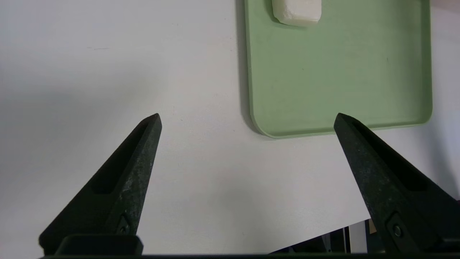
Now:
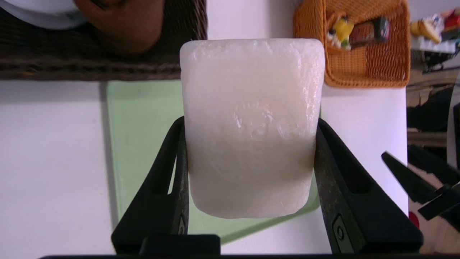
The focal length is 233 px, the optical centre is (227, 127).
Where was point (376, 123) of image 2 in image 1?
out of view
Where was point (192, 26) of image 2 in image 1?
out of view
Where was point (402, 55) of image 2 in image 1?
out of view
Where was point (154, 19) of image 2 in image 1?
out of view
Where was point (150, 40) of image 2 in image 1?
out of view
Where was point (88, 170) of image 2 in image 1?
[222, 16]
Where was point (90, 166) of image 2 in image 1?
[224, 13]
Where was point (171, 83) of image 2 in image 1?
out of view
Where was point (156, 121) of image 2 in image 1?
out of view
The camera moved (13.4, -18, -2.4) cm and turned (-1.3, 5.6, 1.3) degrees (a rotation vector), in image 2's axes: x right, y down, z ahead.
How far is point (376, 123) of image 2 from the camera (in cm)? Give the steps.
Match in image 1: out of view, so can't triangulate
Estimated depth: about 58.8 cm
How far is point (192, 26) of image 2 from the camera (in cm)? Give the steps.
Match in image 1: out of view, so can't triangulate
Estimated depth: about 24.0 cm
